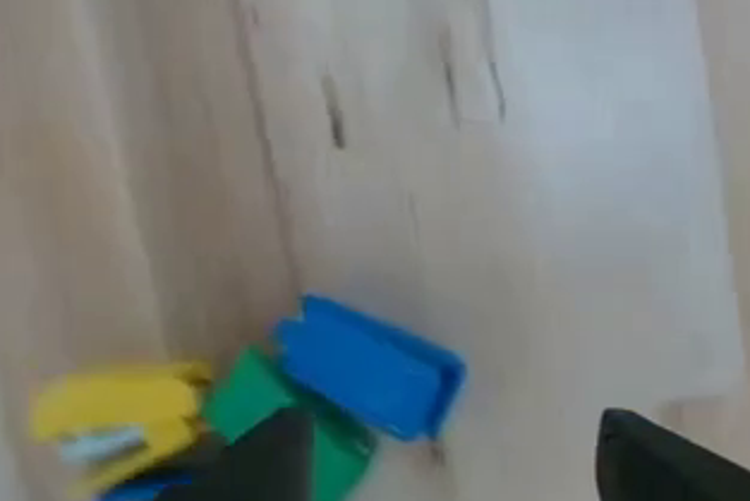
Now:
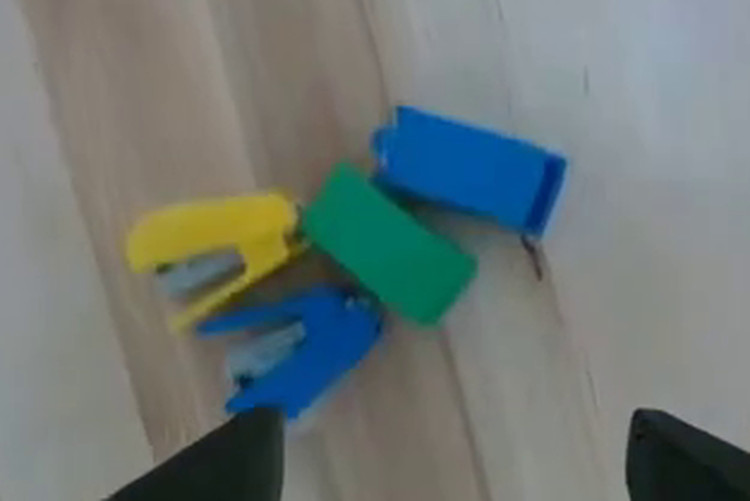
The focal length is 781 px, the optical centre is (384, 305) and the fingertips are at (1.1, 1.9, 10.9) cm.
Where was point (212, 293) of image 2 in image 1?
[115, 466]
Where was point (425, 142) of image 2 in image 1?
[326, 339]
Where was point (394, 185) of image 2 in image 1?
[294, 377]
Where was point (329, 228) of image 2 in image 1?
[231, 412]
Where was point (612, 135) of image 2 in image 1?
[512, 332]
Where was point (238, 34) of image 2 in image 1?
[154, 210]
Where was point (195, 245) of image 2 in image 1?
[99, 416]
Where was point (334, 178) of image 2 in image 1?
[239, 361]
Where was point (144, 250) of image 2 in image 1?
[49, 419]
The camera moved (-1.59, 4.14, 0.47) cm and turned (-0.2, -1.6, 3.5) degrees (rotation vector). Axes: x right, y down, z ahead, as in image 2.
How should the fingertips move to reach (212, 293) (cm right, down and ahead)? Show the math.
In image 1: (115, 466)
Lens distortion: small
Without the rotation = (115, 466) rotated by (0.2, 1.6, -3.5) degrees = (149, 477)
Shift in y = 477 − 293 = 184 px
Pixels from centre = 477 − 305 = 172 px
Depth = (focal length × move down − pixels from centre × move ahead) / shift = (781 × 4.14 − 172 × 0.47) / 184 = (3233.34 − 80.84) / 184 = 3152.5 / 184 = 17.1 cm
Right of the camera = (x − centre x) × depth / focal length = (212 − 384) × 17.1 / 781 = -3.8 cm
Down from the camera = (y − centre y) × depth / focal length = (293 − 305) × 17.1 / 781 = -0.3 cm
Offset = (right, down, depth) − fingertips = (-3.8, -0.3, 17.1) − (1.1, 1.9, 10.9) = (-4.9, -2.2, 6.2) cm
Is that point where the fingertips would close? no
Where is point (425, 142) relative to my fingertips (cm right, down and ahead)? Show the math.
In image 1: (326, 339)
Lens distortion: small
Without the rotation = (326, 339) rotated by (0.2, 1.6, -3.5) degrees = (350, 339)
Shift in y = 339 − 142 = 197 px
Pixels from centre = 339 − 305 = 34 px
Depth = (focal length × move down − pixels from centre × move ahead) / shift = (781 × 4.14 − 34 × 0.47) / 197 = (3233.34 − 15.98) / 197 = 3217.36 / 197 = 16.3 cm
Right of the camera = (x − centre x) × depth / focal length = (425 − 384) × 16.3 / 781 = 0.9 cm
Down from the camera = (y − centre y) × depth / focal length = (142 − 305) × 16.3 / 781 = -3.4 cm
Offset = (right, down, depth) − fingertips = (0.9, -3.4, 16.3) − (1.1, 1.9, 10.9) = (-0.2, -5.3, 5.4) cm
Is that point where the fingertips would close? no
